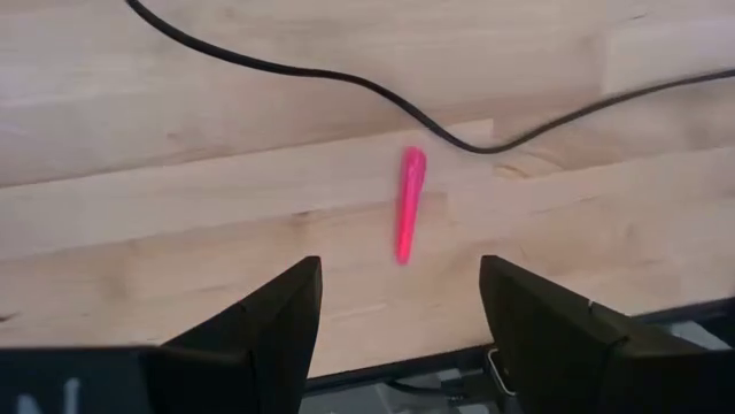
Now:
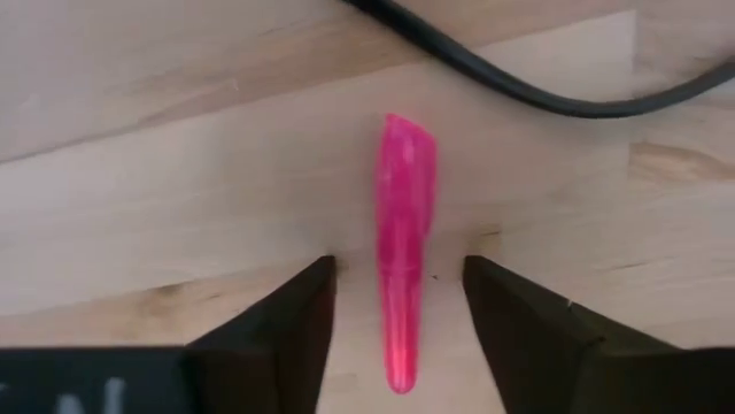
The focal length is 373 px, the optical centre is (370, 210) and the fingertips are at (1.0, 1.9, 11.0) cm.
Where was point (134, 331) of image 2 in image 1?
[283, 234]
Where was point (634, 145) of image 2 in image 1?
[494, 164]
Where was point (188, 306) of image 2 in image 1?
[314, 221]
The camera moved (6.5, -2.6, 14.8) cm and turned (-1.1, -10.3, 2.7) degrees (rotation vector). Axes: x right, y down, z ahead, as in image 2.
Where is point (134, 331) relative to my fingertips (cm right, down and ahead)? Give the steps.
Match in image 1: (283, 234)
Lens distortion: small
With the camera's turn undone = (283, 234) rotated by (1.1, 10.3, -2.7) degrees = (353, 229)
Disparity in x = 353 - 134 = 219 px
Pixels from centre = 353 - 370 = -17 px
Depth = (focal length * move right - pixels from centre * move ahead) / disparity = (373 * 6.5 - (-17) * 14.8) / 219 = (2424.5 - (-251.6)) / 219 = 2676.1 / 219 = 12.2 cm
Right of the camera = (x - centre x) * depth / focal length = (134 - 370) * 12.2 / 373 = -7.7 cm
Down from the camera = (y - centre y) * depth / focal length = (331 - 210) * 12.2 / 373 = 4.0 cm
From the fingertips = (right, down, depth) - fingertips = (-7.7, 4.0, 12.2) - (1.0, 1.9, 11.0) = (-8.7, 2.1, 1.2) cm
Between the fingers? no
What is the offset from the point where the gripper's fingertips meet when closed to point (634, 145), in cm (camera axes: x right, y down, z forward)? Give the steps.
Match in image 1: (494, 164)
Lens distortion: small
With the camera's turn undone = (494, 164) rotated by (1.1, 10.3, -2.7) degrees = (572, 145)
Disparity in x = 572 - 634 = -62 px
Pixels from centre = 572 - 370 = 202 px
Depth = (focal length * move right - pixels from centre * move ahead) / disparity = (373 * 6.5 - 202 * 14.8) / (-62) = (2424.5 - 2989.6) / (-62) = -565.1 / (-62) = 9.1 cm
Right of the camera = (x - centre x) * depth / focal length = (634 - 370) * 9.1 / 373 = 6.4 cm
Down from the camera = (y - centre y) * depth / focal length = (145 - 210) * 9.1 / 373 = -1.6 cm
From the fingertips = (right, down, depth) - fingertips = (6.4, -1.6, 9.1) - (1.0, 1.9, 11.0) = (5.4, -3.5, -1.9) cm
Between the fingers? no
